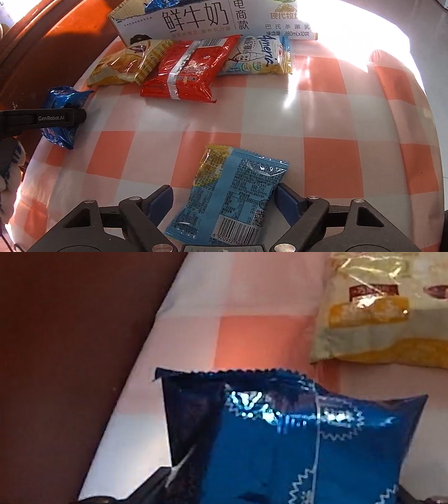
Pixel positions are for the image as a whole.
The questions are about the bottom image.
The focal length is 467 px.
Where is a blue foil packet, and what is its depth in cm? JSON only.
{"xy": [292, 448], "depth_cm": 11.0}
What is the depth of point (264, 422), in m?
0.112
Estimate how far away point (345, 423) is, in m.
0.116
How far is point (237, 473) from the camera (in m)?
0.109
